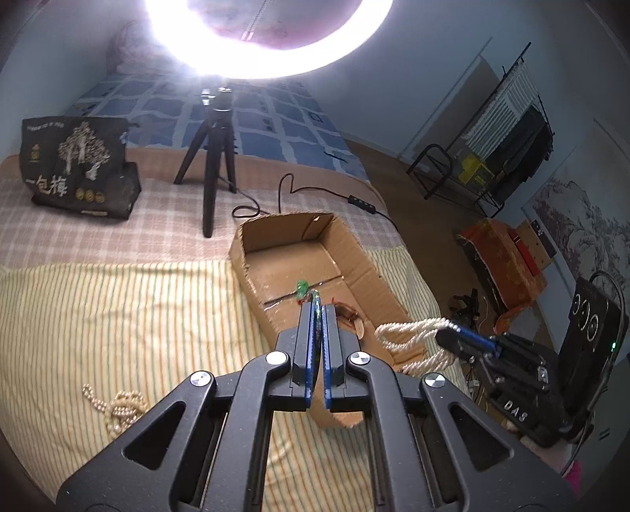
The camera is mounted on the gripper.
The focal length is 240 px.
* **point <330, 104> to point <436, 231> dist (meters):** 1.15
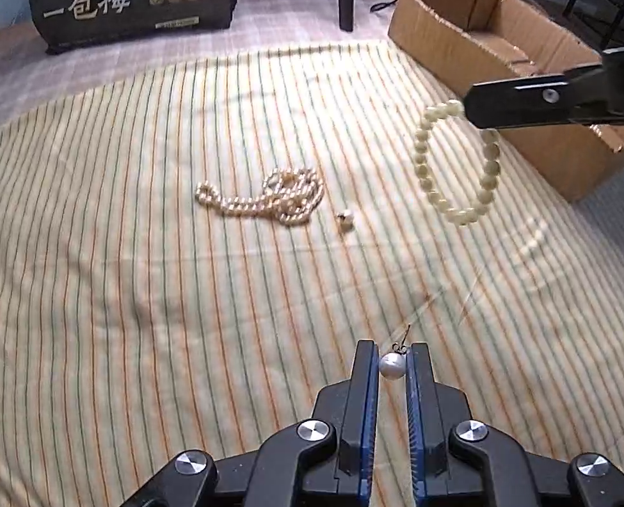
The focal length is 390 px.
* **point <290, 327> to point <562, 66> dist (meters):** 0.40
